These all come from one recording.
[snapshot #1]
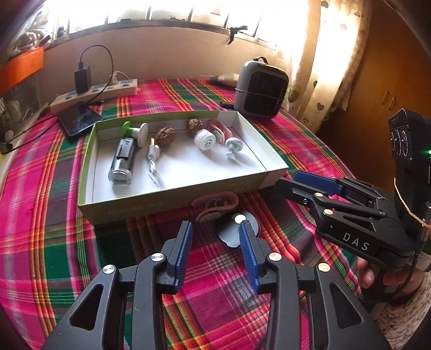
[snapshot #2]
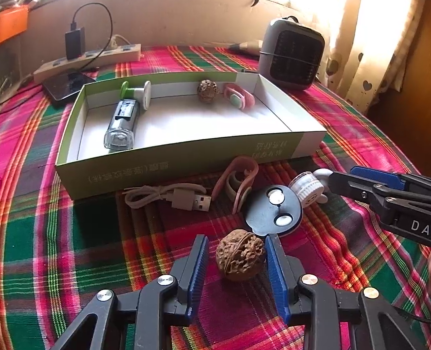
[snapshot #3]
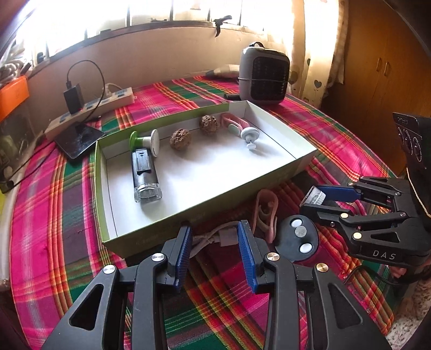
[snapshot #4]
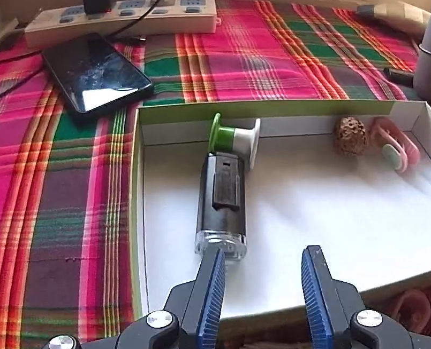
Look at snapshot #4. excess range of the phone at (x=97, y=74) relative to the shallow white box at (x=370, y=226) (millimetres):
97
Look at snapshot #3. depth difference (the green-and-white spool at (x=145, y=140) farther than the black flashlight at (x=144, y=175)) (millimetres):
30
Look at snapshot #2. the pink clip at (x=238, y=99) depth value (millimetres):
251
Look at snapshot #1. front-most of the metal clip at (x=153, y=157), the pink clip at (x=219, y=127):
metal clip
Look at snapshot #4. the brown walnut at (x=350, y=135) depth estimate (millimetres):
222
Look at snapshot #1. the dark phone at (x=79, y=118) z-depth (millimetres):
225
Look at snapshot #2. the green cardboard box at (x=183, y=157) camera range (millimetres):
147
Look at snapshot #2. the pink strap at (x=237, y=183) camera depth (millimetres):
155
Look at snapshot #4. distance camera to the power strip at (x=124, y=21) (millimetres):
361
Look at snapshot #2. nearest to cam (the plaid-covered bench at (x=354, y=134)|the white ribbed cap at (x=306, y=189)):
white ribbed cap
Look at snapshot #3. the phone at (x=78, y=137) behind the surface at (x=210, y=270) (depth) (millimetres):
99
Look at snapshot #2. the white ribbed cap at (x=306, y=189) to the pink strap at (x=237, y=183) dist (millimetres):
53
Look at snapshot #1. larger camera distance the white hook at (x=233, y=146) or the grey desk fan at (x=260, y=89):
grey desk fan
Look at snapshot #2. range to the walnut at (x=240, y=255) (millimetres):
104
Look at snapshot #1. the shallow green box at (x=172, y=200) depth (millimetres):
154
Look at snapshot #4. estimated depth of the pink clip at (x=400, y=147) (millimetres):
226
